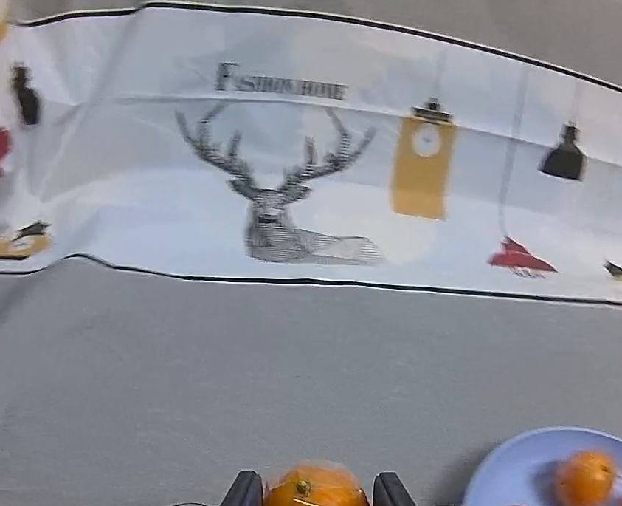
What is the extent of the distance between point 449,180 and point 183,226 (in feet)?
0.92

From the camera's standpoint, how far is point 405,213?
560 millimetres

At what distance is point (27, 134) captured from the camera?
0.47 m

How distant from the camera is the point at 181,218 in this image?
0.49m

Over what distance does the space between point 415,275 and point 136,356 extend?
253 mm

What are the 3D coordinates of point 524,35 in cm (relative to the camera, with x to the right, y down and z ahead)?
(22.1, -23.9, 52.2)

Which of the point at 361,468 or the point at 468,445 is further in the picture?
the point at 468,445

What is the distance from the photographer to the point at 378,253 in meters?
0.50

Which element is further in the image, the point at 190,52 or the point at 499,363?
the point at 190,52

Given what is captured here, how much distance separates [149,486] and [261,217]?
0.30m

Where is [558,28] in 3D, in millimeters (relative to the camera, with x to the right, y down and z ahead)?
(262, -255, 520)

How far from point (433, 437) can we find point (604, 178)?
422 millimetres

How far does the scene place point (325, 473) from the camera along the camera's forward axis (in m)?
0.14

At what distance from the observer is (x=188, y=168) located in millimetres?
533

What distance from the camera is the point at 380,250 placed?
0.51 m

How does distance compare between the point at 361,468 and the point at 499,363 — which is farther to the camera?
the point at 499,363

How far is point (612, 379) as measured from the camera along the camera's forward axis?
0.41m
